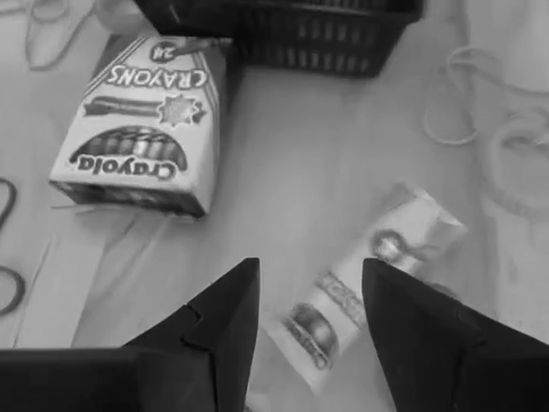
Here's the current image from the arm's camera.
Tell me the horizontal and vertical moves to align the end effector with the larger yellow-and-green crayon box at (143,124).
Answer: Left by 8.0 cm; up by 3.0 cm
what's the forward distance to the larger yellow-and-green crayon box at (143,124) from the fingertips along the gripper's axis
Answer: Roughly 9.3 cm
